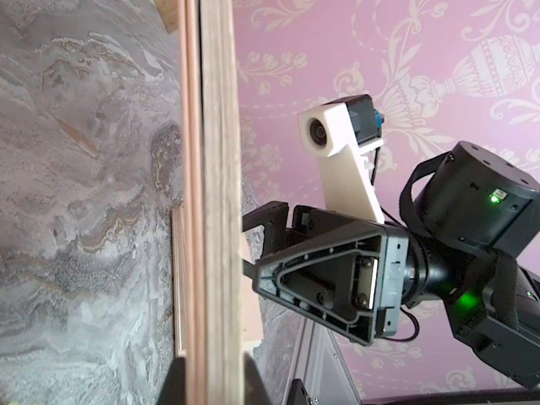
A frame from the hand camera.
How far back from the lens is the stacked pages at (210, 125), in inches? 2.8
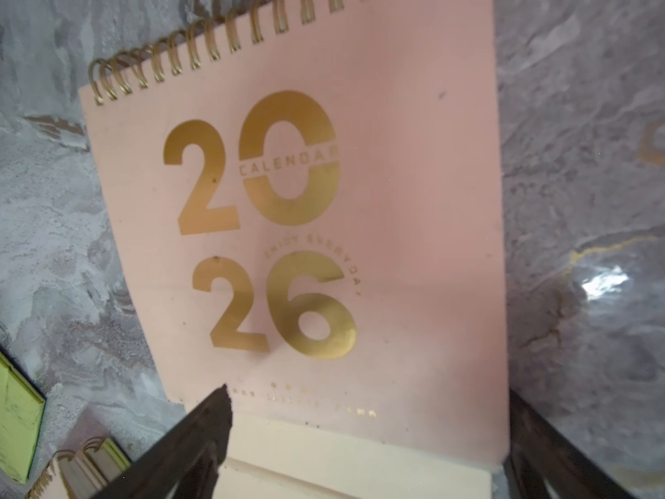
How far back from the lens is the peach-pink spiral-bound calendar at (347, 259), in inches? 4.1
